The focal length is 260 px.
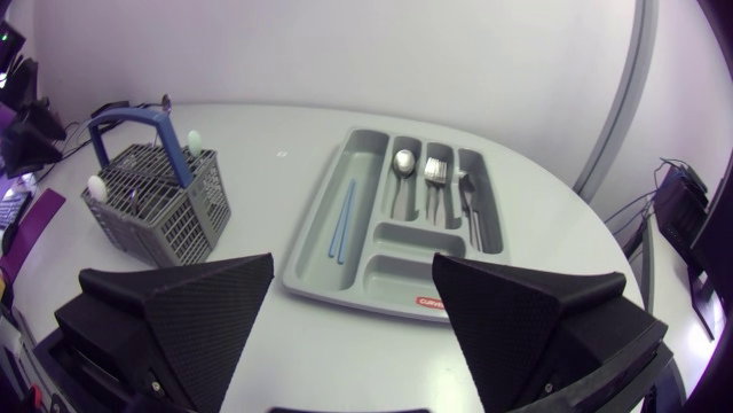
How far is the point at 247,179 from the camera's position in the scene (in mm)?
465

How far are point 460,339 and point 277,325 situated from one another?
0.251 metres

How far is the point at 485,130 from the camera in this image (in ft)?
2.317

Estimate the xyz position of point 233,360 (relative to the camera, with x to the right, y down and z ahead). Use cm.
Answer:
(-3.8, 5.2, 6.2)

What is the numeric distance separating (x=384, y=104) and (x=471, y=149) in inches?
12.45

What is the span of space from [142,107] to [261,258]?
3.751 feet

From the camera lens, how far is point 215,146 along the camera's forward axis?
0.552 metres

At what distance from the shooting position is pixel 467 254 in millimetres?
309

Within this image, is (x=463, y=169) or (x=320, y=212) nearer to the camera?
(x=320, y=212)

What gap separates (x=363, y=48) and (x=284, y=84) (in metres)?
0.257

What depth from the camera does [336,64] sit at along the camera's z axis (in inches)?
25.71

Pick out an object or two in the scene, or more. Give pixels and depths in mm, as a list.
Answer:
- organizer (395, 242): 356 mm
- basket (155, 207): 231 mm
- knife (470, 199): 451 mm
- fork (435, 172): 494 mm
- spoon (403, 163): 493 mm

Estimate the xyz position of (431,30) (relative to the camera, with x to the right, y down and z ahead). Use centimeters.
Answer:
(19.2, -41.6, 55.2)

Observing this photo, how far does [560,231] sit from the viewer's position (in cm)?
40.6

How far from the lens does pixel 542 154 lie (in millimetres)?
712

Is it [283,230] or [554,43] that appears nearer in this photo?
[283,230]

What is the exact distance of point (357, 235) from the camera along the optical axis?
377 mm

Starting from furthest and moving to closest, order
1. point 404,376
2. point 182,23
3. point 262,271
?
point 182,23
point 404,376
point 262,271
